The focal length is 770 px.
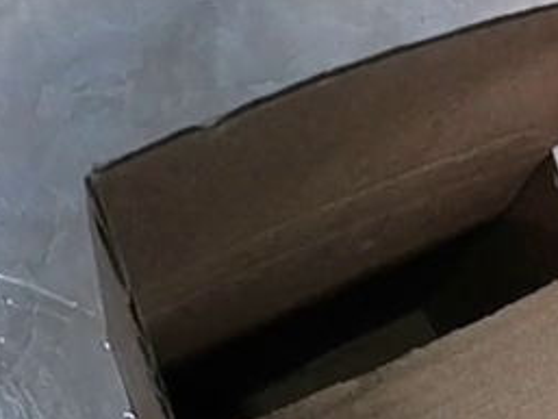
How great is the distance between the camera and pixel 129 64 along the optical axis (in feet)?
0.864

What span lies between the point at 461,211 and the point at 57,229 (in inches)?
5.15

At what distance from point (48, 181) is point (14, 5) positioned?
71 mm

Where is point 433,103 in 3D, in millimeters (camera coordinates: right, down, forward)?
(22, -15, 106)

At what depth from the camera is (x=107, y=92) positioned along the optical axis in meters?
0.258

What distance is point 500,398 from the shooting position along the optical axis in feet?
0.458

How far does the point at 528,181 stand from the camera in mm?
176

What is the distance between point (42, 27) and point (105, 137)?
5.0 cm

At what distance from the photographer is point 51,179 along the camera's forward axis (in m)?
0.243

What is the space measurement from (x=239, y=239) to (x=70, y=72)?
0.162 m

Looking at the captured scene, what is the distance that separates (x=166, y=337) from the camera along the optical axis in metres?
0.157

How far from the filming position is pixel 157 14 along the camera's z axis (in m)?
0.273

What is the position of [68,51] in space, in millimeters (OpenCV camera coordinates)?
(-74, -56, 260)

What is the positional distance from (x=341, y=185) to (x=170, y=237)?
29 mm

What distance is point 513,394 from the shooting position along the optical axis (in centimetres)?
14.0

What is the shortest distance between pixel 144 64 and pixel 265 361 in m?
0.113

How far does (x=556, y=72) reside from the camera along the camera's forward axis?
118 millimetres

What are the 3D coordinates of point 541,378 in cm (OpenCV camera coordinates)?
(5.2, 3.3, 14.3)
